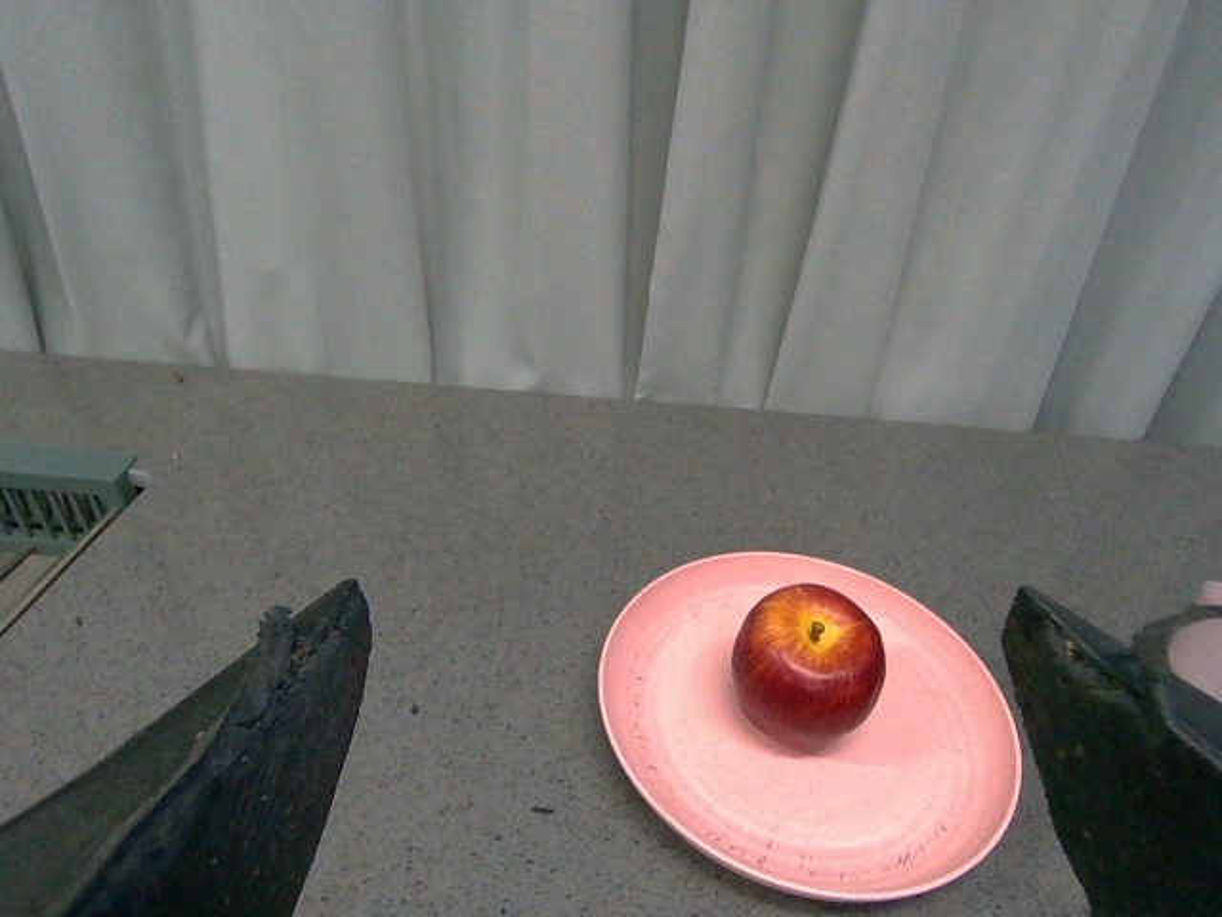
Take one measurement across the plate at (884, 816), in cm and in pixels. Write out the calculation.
Actual size ≈ 22.1 cm
Edge pixels: (614, 629), (1007, 825)
Size in pixels = √((1007 − 614)² + (825 − 629)²) = 439 px
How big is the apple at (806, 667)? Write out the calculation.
Actual size ≈ 8.4 cm
Edge pixels: (771, 738), (843, 595)
Size in pixels = √((843 − 771)² + (738 − 595)²) = 160 px
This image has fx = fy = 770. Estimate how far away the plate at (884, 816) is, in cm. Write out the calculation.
Depth = focal length × actual size ÷ size in pixels = 770 × 22.1 ÷ 439 = 38.8 cm
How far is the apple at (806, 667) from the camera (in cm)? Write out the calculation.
Depth = focal length × actual size ÷ size in pixels = 770 × 8.4 ÷ 160 = 40.4 cm
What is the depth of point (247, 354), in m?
0.755
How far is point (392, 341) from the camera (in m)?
0.740
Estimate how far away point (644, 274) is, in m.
0.700
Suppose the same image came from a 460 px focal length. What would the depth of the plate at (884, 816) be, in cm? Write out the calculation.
Depth = focal length × actual size ÷ size in pixels = 460 × 22.1 ÷ 439 = 23.2 cm
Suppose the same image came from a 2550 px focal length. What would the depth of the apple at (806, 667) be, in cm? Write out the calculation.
Depth = focal length × actual size ÷ size in pixels = 2550 × 8.4 ÷ 160 = 133.9 cm
